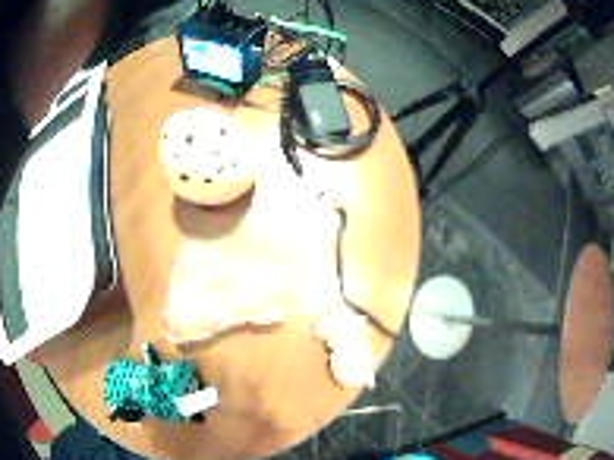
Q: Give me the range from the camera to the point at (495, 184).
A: ~58.6 in
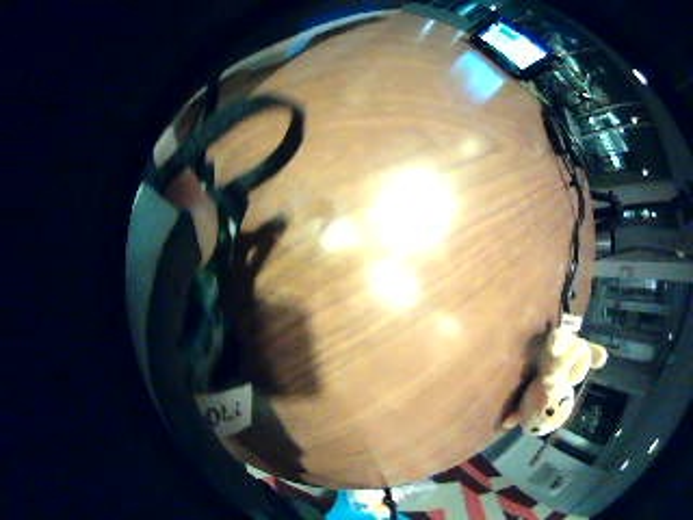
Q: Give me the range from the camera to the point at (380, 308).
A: ~1.6 in
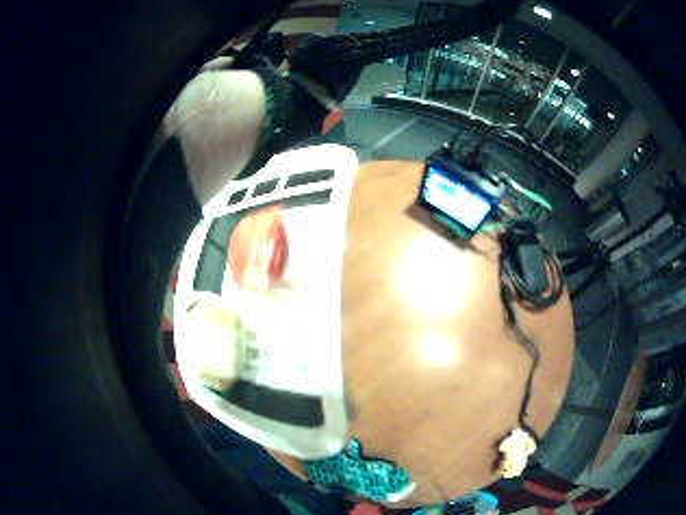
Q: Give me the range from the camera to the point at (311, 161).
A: ~10.0 in
